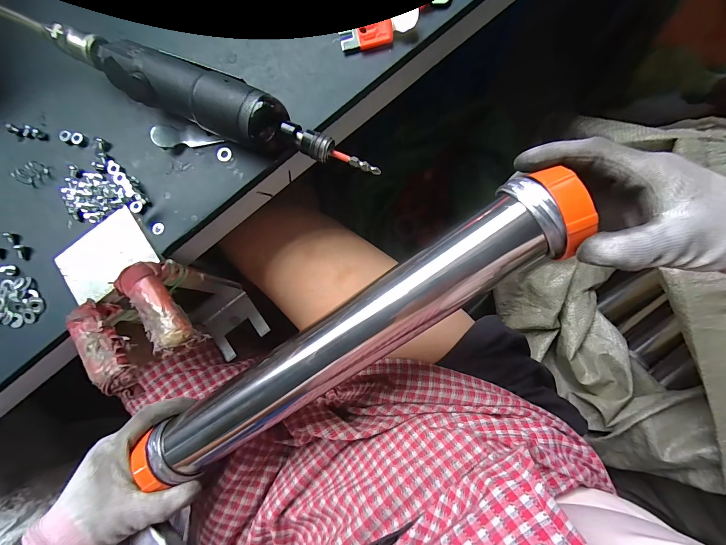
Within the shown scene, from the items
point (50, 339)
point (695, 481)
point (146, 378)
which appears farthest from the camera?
point (695, 481)

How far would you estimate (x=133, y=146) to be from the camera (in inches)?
10.12

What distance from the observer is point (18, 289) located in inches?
9.65

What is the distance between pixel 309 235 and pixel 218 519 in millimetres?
284

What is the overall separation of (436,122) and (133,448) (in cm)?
60.0

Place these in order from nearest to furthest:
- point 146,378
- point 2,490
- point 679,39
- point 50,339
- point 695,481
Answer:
point 50,339
point 146,378
point 2,490
point 695,481
point 679,39

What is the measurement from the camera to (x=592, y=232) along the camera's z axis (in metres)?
0.187

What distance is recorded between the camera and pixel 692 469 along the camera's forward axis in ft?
1.366

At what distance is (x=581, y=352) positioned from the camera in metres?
0.490

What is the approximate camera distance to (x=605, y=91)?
0.733 m

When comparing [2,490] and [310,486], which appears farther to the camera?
[2,490]

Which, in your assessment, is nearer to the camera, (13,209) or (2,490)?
(13,209)

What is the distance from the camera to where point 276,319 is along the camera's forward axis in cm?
36.0

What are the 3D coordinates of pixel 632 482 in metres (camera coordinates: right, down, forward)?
(0.586, 0.456, 0.668)

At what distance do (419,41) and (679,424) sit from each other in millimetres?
583

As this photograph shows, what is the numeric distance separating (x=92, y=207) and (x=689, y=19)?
0.992 meters

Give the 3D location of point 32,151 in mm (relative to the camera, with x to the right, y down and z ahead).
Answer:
(-276, -101, 256)

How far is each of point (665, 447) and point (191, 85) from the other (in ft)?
2.232

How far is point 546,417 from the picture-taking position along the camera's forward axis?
0.289 m

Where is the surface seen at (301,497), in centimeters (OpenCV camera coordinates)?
(-5.6, 20.6, 28.2)

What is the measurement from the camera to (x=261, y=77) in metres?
0.253

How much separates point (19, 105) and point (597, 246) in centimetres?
46.9

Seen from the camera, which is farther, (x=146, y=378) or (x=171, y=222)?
(x=146, y=378)
